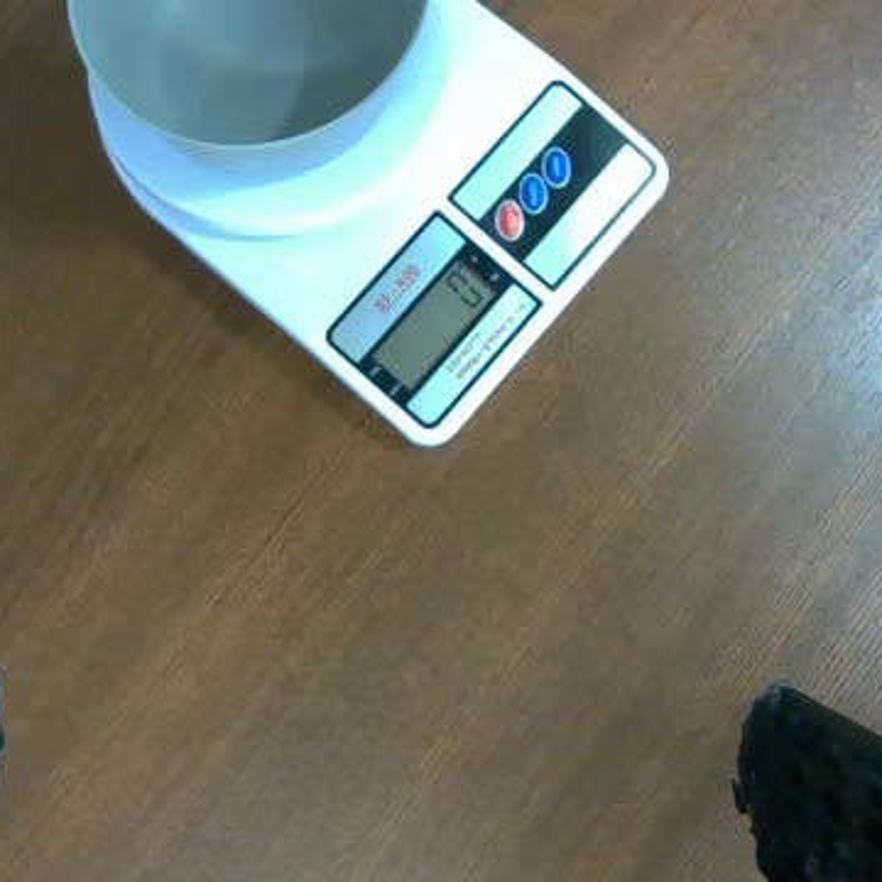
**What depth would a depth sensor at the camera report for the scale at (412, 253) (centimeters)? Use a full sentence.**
The camera is separated from the scale at (412, 253) by 30.8 cm.

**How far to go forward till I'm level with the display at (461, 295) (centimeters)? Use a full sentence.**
The fingertips would draw even with the display at (461, 295) after a forward move of 23.2 cm.

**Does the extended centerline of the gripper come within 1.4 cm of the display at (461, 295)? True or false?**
false

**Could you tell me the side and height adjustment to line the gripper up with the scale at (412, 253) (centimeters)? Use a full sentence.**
Depth aside, aligning with the scale at (412, 253) needs a move of 1.1 cm right and 0.2 cm up.

